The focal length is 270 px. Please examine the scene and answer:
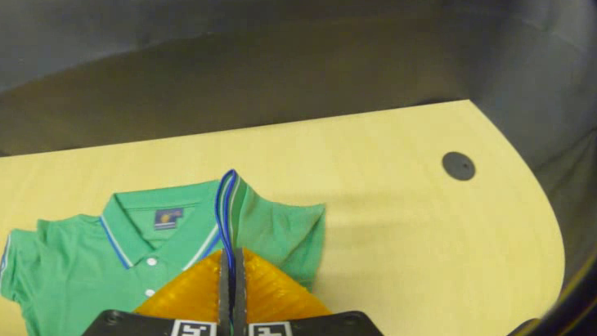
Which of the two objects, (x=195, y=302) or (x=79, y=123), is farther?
(x=79, y=123)

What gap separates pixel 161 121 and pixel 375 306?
0.383 meters

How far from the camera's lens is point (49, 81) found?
0.711 ft

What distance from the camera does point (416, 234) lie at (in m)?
0.266

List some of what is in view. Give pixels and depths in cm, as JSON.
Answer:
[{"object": "counter", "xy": [430, 244], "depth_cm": 25.5}]

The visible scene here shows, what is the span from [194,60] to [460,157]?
396mm

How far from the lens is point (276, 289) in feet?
0.333

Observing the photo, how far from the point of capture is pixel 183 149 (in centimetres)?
36.1

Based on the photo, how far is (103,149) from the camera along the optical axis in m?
0.356

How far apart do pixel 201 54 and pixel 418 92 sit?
0.331 m

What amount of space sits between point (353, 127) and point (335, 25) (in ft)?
0.590

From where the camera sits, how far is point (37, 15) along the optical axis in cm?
13.8

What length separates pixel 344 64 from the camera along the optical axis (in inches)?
11.99

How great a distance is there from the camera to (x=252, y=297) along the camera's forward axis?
9.3 cm

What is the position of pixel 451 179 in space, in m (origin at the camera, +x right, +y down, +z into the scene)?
(0.212, 0.025, 0.315)

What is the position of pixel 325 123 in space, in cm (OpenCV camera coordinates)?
(4.2, -7.7, 39.8)

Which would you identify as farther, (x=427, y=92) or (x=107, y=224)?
(x=427, y=92)

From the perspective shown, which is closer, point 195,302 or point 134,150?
point 195,302
